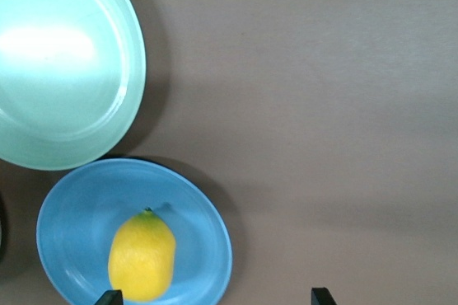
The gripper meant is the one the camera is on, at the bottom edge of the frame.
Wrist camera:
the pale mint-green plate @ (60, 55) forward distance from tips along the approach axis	137 millimeters
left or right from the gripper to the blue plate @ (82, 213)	left
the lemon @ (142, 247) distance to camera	283 millimeters
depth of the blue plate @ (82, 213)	326 millimeters
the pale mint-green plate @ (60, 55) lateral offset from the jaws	left: 147 millimeters
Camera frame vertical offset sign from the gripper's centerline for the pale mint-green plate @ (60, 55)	up
